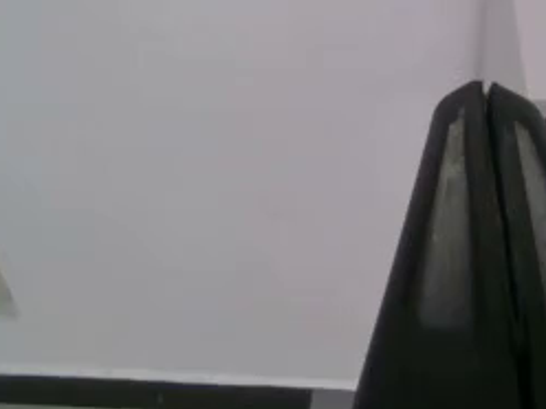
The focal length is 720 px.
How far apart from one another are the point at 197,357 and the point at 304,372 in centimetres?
9.8

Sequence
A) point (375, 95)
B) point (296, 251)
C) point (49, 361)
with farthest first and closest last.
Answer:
point (49, 361) > point (296, 251) > point (375, 95)

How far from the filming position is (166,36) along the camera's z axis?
456 millimetres

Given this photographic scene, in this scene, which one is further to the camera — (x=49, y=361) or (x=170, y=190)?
(x=49, y=361)

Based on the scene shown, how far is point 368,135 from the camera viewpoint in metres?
0.477

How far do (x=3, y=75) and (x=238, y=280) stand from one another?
0.754ft

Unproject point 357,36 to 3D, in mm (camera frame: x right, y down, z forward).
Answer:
(51, -103, 430)

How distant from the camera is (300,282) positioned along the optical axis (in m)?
0.591

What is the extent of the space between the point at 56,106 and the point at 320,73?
0.592 feet

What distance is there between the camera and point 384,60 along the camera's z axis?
43.6 centimetres

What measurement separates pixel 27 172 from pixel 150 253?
108mm

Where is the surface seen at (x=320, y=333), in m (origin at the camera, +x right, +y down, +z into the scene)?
(0.043, 0.111, 0.637)

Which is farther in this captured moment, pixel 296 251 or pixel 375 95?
pixel 296 251

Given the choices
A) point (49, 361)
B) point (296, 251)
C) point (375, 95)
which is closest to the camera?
point (375, 95)

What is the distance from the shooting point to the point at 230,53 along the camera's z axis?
1.496ft

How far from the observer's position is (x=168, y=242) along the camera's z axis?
58.4 cm

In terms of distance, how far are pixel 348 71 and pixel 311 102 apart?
3.5cm

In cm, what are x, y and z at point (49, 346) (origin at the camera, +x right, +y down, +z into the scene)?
(-19.4, 12.5, 70.5)

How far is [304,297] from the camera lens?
60.6cm

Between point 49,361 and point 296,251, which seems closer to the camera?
point 296,251

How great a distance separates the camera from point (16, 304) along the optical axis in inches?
26.35

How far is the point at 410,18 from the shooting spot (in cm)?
41.4

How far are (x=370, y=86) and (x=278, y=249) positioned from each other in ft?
0.555
